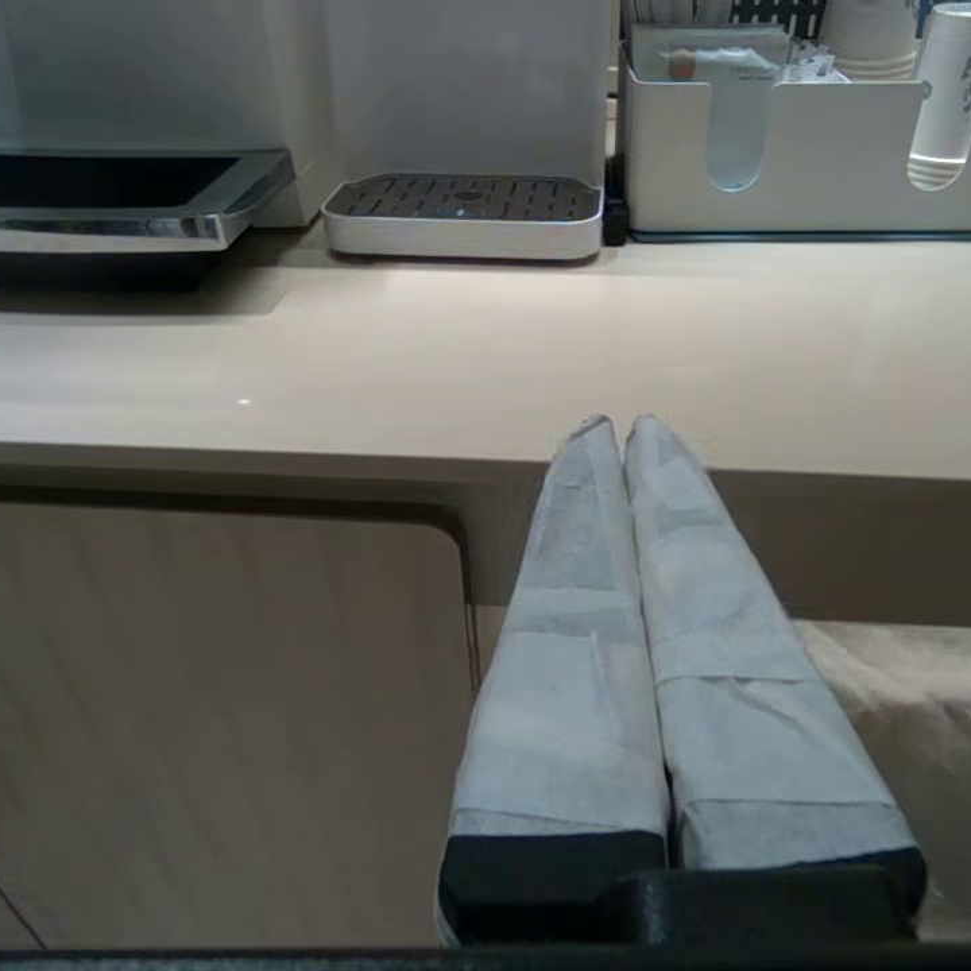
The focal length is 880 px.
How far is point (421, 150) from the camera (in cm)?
62.4
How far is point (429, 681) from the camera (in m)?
0.493
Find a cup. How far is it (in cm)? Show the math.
Pixel: (889, 51)
Endpoints: (821, 40), (915, 40)
Span in the image = 915 - 821 = 94 px
Physical span ≈ 6.3 cm
Depth = focal length × physical span / span in the image = 880 × 6.3 / 94 = 59.0 cm
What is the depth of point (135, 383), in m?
0.456
